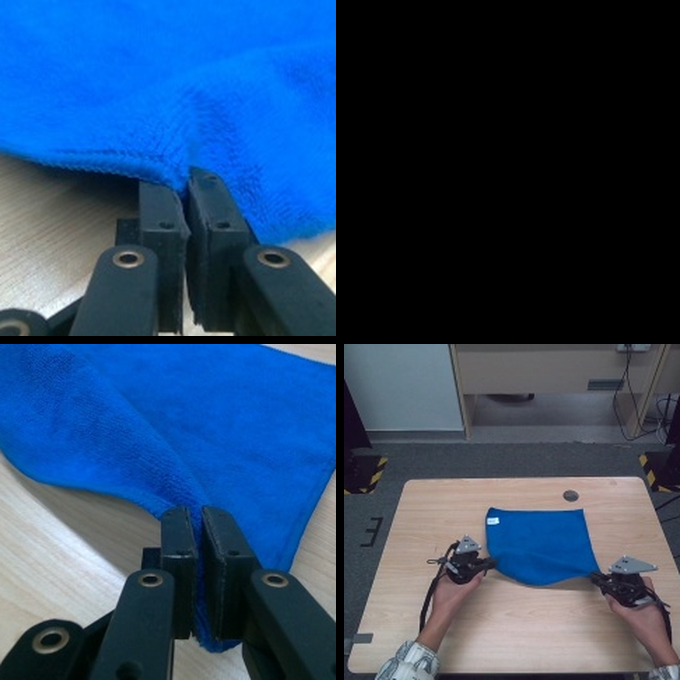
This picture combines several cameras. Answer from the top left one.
The blue cloth at column 222, row 81 sits 0.176m from the camera.
From the lens, the surface at column 203, row 248 is about 0.082m away.
Of the surface at column 289, row 152 and the surface at column 284, row 35, the one with the larger depth is the surface at column 284, row 35.
Measured from the camera, the surface at column 291, row 244 is 0.164m away.
The surface at column 302, row 89 has a depth from the camera of 0.204m.
Looking at the surface at column 16, row 303 and the surface at column 6, row 174, what sits nearer the lens is the surface at column 16, row 303.
The distance from the blue cloth at column 222, row 81 to the surface at column 284, row 35 is 0.103m.
